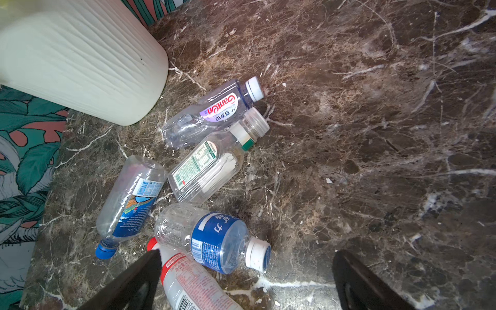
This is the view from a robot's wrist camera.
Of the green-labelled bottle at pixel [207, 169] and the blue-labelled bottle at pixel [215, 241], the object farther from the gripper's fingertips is the green-labelled bottle.
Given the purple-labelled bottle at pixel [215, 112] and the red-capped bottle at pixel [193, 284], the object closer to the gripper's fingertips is the red-capped bottle.
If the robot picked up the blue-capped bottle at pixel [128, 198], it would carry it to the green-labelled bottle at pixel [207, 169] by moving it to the right in the frame.
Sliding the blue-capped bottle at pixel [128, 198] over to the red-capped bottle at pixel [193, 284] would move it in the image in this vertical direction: down.
